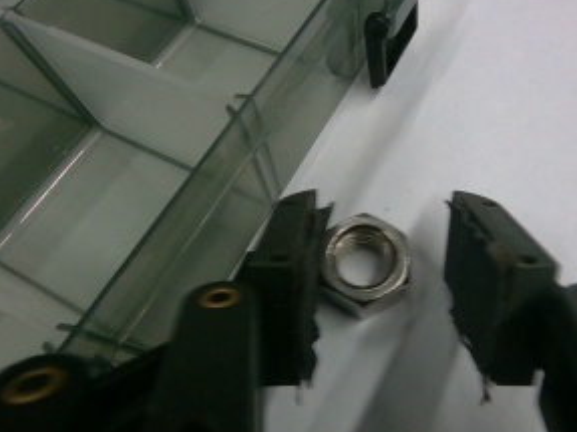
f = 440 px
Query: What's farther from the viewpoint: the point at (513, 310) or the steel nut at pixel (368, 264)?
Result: the steel nut at pixel (368, 264)
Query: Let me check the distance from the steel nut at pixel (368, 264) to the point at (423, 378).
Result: 3 centimetres
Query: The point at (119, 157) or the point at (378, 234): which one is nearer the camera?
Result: the point at (378, 234)
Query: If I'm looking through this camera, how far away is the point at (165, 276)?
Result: 8 centimetres
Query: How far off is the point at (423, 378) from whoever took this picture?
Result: 10 centimetres
